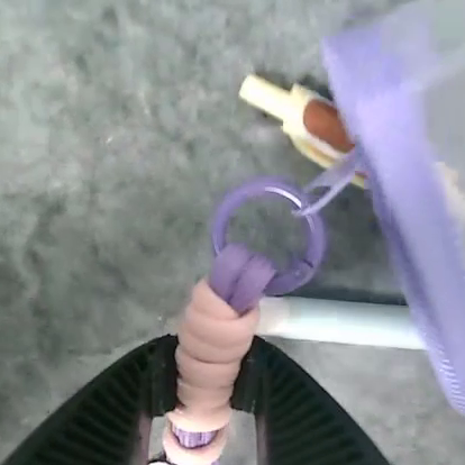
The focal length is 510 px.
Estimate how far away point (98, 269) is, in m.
0.15
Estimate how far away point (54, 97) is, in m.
0.12
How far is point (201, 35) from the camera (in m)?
0.12
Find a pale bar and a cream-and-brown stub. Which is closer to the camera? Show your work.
Pale bar: pixel (342, 320), depth ≈ 14.4 cm
Cream-and-brown stub: pixel (302, 112), depth ≈ 11.8 cm
Compare the depths: 11.8 < 14.4
Answer: cream-and-brown stub
